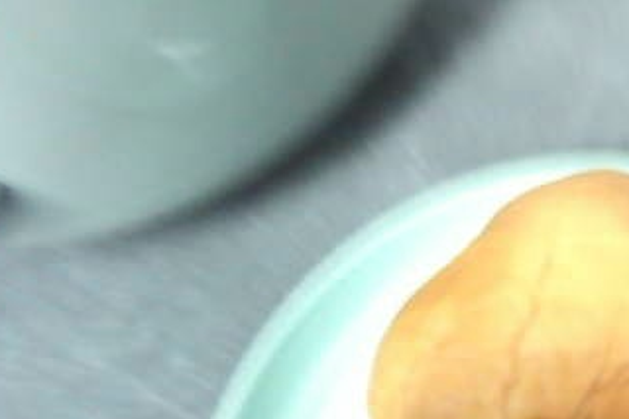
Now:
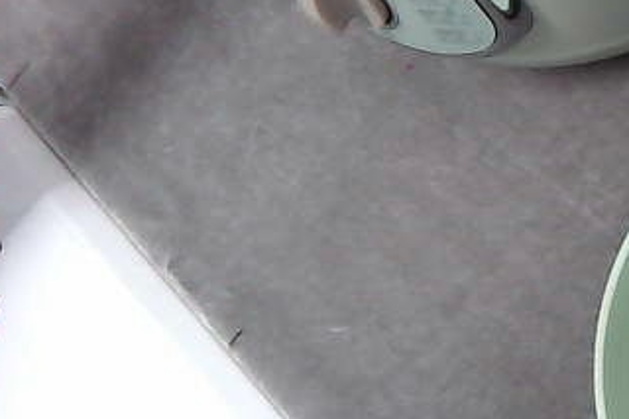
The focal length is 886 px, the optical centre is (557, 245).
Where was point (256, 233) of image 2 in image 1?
out of view
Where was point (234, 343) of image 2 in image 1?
out of view
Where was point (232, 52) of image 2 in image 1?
out of view
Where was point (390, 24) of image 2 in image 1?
out of view
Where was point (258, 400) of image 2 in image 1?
out of view
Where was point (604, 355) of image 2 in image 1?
out of view
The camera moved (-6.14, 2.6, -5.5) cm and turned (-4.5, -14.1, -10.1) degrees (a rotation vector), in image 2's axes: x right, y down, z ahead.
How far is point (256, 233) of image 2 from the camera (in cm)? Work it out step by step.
Match in image 1: out of view, so can't triangulate
Depth: about 40.0 cm
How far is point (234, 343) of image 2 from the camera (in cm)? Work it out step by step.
Match in image 1: out of view, so can't triangulate
Depth: about 38.9 cm
